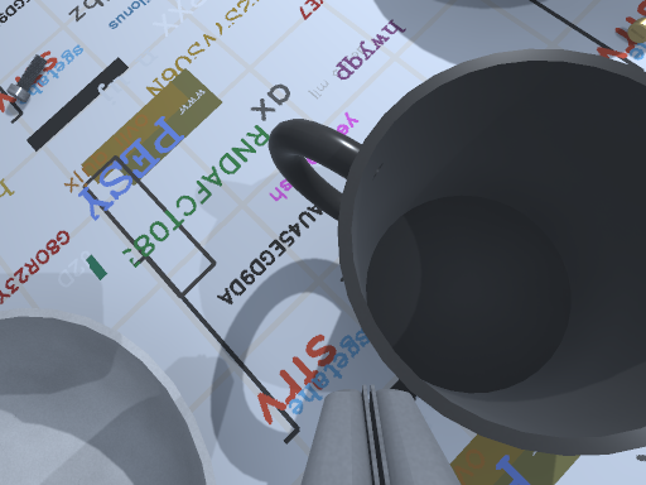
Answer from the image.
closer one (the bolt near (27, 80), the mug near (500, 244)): the mug
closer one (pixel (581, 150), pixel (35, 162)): pixel (581, 150)
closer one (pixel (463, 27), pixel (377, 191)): pixel (377, 191)
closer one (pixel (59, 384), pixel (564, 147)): pixel (564, 147)
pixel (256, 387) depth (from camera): 7.0 inches
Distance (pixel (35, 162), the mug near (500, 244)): 8.7 inches
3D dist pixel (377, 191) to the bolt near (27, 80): 8.0 inches
